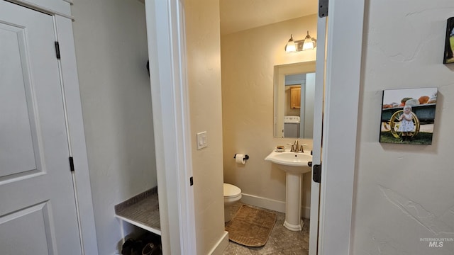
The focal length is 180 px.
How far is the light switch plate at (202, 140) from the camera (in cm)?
129.9
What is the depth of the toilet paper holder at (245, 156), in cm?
242.6
